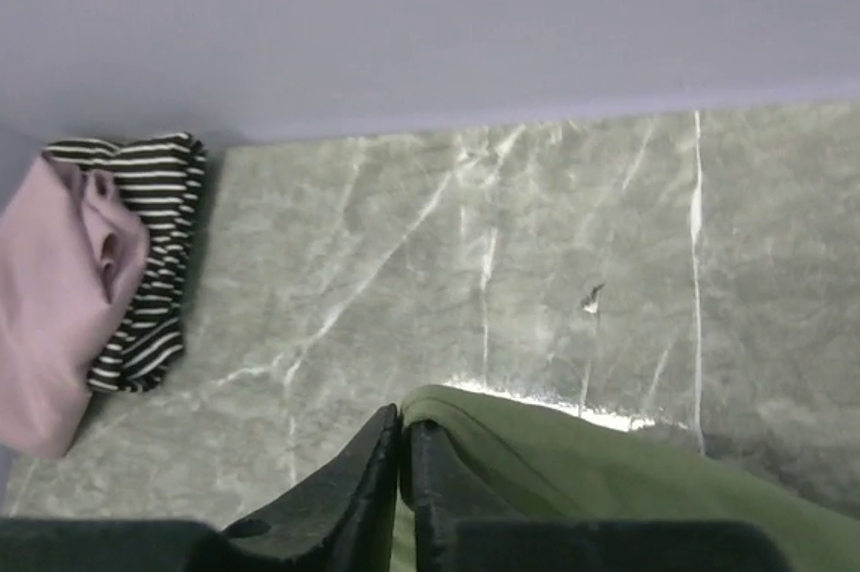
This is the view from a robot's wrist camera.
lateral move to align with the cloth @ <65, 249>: Left by 25.3 centimeters.
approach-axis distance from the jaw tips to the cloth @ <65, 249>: 23.7 centimeters.
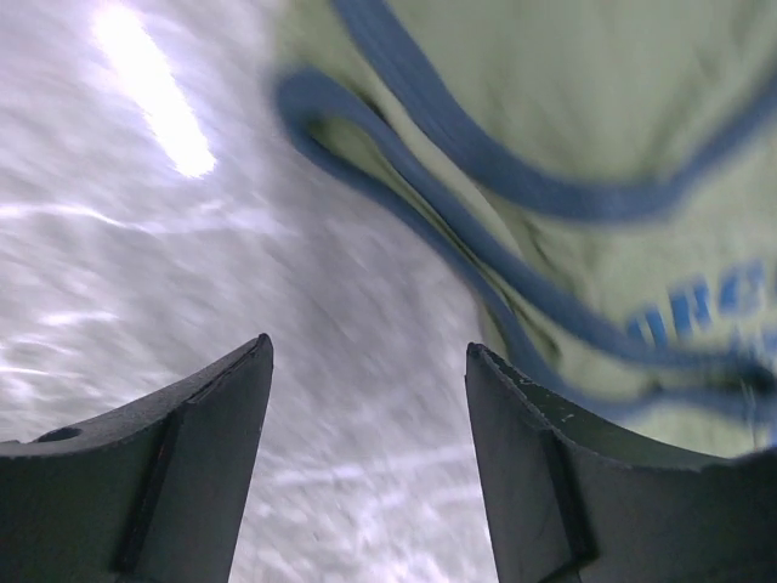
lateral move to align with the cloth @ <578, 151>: Right by 8.3 centimeters.
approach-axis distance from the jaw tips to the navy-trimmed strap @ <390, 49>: 9.1 centimeters.
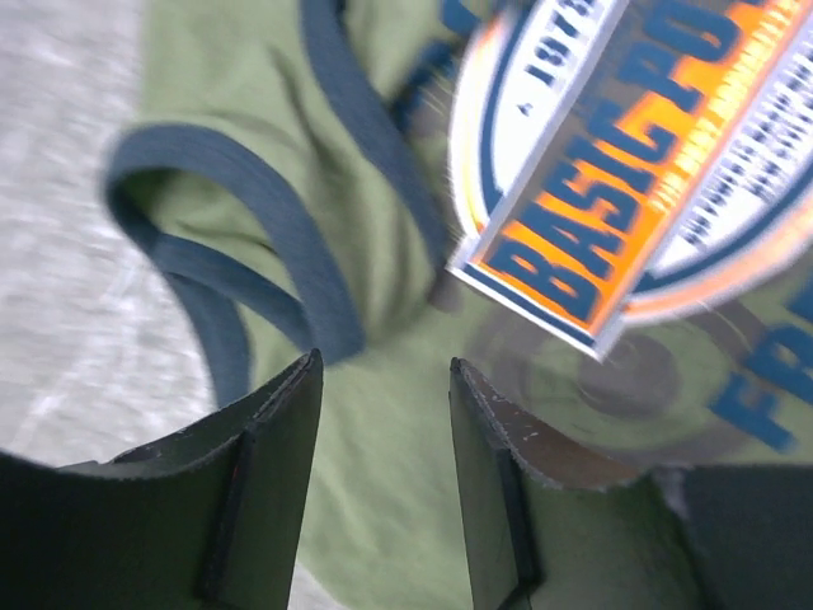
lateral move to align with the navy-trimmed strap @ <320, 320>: Left by 2.2 centimeters.
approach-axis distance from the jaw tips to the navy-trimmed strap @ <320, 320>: 2.1 centimeters.
